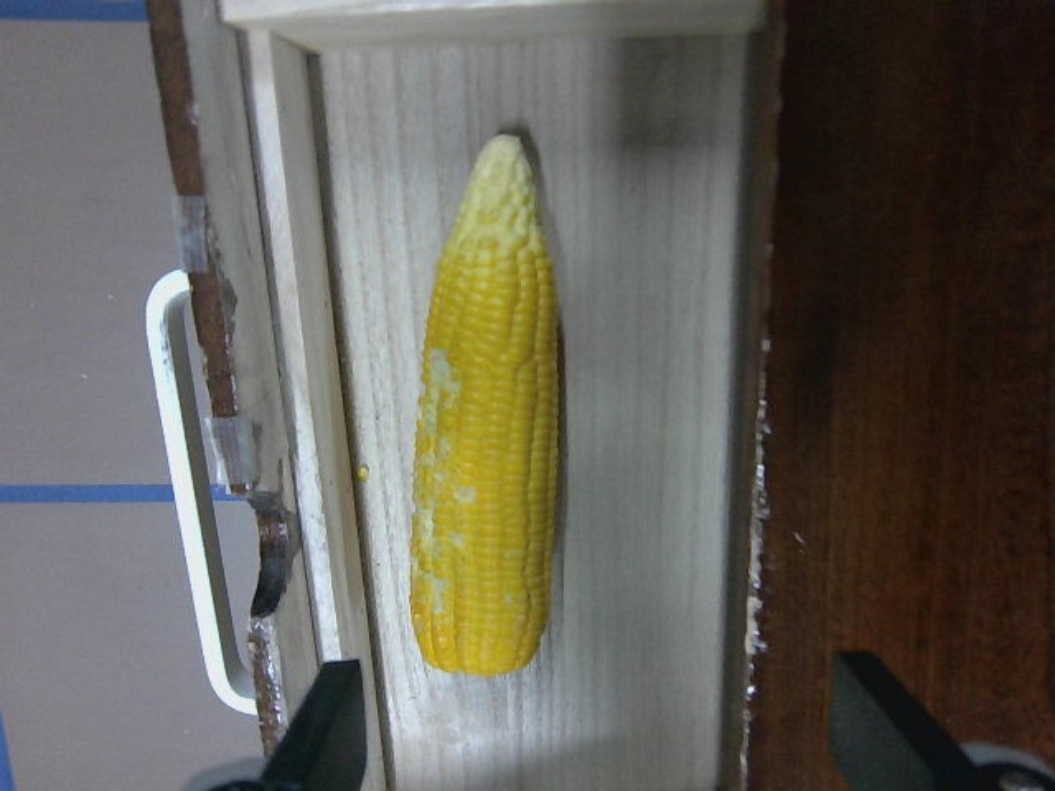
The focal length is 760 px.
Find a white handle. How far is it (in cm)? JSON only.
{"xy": [167, 305], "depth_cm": 25.2}
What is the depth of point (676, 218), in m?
0.27
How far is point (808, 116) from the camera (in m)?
0.18
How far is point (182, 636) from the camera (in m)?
0.44
